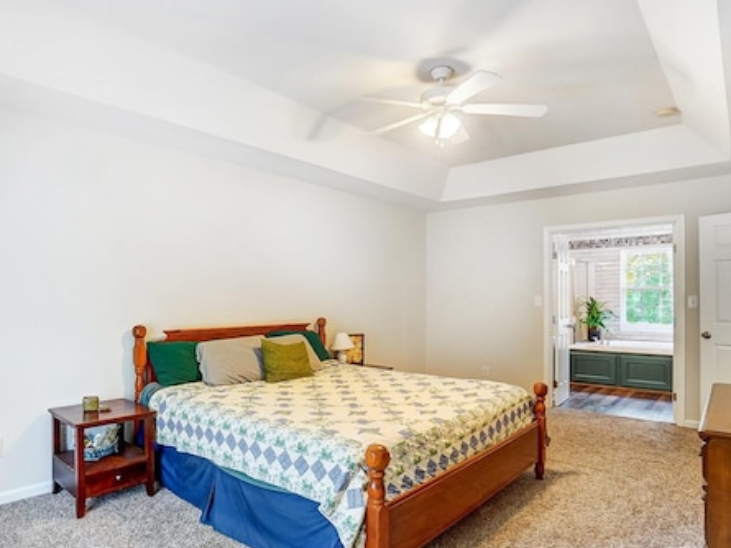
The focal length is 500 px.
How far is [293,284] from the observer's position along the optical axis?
16.1 ft

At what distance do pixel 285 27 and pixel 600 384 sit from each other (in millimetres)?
6541

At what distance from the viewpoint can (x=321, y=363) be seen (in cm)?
448

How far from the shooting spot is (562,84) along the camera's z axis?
12.4 feet

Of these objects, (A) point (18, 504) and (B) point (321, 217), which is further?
(B) point (321, 217)

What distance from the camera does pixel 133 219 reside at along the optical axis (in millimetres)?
3625

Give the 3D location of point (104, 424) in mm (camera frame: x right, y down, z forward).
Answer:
(-1616, 929, 2907)

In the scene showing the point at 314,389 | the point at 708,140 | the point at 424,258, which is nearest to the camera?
the point at 314,389

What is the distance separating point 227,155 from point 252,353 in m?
1.65

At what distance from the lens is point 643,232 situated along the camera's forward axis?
24.6 feet

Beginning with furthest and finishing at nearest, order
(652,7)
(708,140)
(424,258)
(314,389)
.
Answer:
(424,258), (708,140), (314,389), (652,7)

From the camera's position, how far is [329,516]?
2.12m

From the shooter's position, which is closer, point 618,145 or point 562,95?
point 562,95

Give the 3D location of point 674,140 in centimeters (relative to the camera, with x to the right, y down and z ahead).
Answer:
(271, -118, 479)

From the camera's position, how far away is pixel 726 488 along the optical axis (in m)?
1.68

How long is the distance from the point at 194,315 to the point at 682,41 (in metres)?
3.58

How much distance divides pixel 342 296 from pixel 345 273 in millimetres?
261

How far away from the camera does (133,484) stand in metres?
3.09

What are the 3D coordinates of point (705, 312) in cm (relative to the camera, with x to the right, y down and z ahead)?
(315, 37, 499)

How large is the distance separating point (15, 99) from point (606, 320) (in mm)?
8277

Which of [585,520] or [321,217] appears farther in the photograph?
[321,217]

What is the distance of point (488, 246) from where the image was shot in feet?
21.1

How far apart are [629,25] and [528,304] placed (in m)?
3.63
